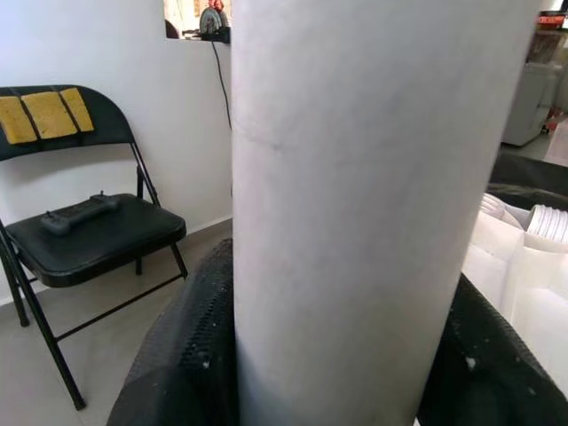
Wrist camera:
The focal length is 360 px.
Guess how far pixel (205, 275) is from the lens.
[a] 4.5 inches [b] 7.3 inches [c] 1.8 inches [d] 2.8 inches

d

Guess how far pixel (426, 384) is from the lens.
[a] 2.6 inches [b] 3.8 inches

a

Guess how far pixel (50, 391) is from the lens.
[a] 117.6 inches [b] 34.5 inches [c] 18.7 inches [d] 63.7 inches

b

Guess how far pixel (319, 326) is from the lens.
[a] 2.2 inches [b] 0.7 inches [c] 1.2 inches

a

